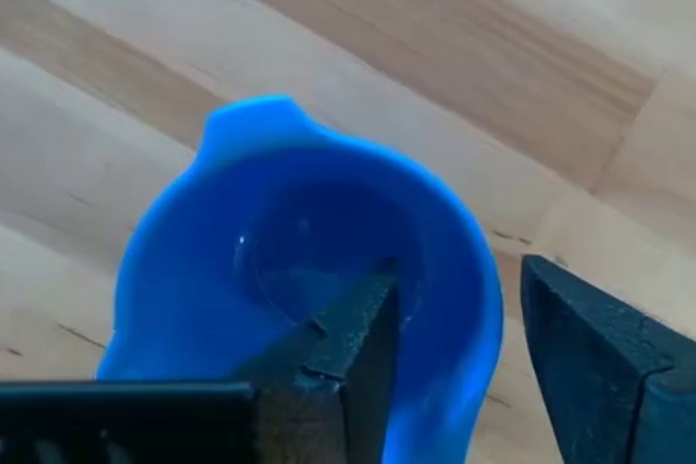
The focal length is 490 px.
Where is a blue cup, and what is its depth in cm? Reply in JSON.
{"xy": [297, 203], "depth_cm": 13.1}
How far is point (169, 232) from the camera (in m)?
0.097
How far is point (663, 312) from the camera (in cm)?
15.5
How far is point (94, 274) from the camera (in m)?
0.141
